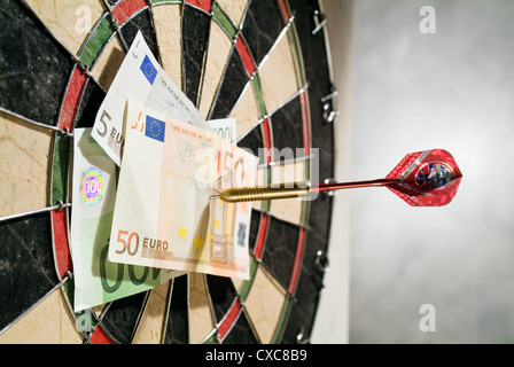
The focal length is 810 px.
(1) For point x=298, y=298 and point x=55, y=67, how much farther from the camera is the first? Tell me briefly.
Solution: By about 23.4 centimeters.
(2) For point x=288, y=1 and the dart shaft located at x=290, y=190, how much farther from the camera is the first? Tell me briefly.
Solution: By about 14.6 centimeters.
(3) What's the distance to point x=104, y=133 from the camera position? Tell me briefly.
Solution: 37.2 centimeters, roughly.
